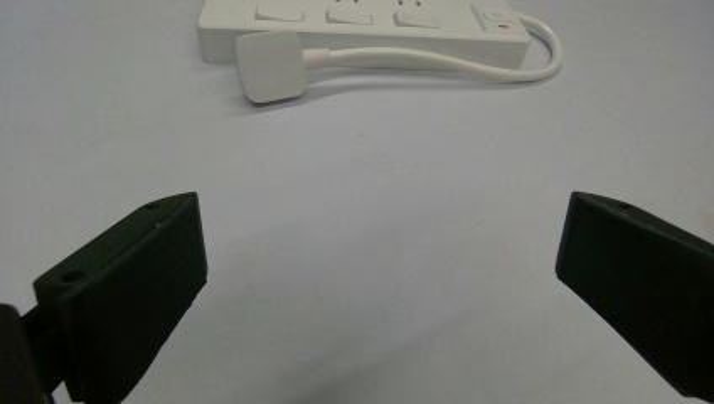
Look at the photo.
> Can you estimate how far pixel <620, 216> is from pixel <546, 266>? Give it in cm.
9.7 cm.
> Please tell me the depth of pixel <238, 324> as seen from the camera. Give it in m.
0.140 m.
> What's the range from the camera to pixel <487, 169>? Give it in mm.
197 mm.
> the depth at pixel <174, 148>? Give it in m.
0.189 m.
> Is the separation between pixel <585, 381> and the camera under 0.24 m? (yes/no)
Yes.
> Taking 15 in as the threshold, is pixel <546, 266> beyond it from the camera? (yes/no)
No.
